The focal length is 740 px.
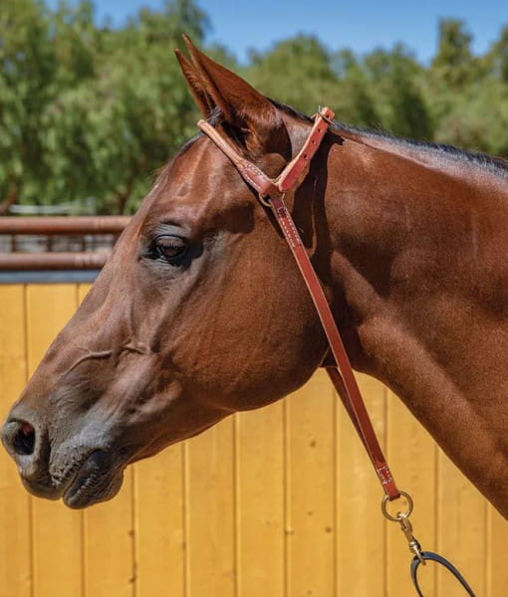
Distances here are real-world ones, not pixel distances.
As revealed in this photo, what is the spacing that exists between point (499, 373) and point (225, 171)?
0.69m

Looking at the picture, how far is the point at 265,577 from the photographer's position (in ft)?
9.40

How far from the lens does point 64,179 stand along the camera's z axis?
1861 cm

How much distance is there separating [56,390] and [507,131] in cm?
2692

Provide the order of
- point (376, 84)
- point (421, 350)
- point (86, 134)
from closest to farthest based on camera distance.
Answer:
1. point (421, 350)
2. point (86, 134)
3. point (376, 84)

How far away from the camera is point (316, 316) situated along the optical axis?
150cm

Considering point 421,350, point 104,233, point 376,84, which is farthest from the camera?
point 376,84

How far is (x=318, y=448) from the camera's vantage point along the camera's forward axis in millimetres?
2863

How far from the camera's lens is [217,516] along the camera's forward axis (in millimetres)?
2822

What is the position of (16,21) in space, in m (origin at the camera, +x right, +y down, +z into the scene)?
(-5.91, -6.90, 18.34)

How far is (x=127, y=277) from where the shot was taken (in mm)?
1551

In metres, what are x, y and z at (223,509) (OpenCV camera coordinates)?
(-0.12, 0.81, 2.82)

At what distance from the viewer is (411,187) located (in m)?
1.52

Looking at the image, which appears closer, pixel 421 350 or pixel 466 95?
pixel 421 350

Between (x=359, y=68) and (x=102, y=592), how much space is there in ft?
87.0

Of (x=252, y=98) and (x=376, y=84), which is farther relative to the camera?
(x=376, y=84)

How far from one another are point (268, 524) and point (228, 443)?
14.0 inches

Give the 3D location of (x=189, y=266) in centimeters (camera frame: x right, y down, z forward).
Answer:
(-13, -7, 151)

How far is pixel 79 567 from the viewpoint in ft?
9.07

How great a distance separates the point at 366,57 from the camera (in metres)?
28.5

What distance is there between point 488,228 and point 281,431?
1.53 metres

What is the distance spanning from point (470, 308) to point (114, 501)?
5.78ft

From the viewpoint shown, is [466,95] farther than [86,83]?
Yes
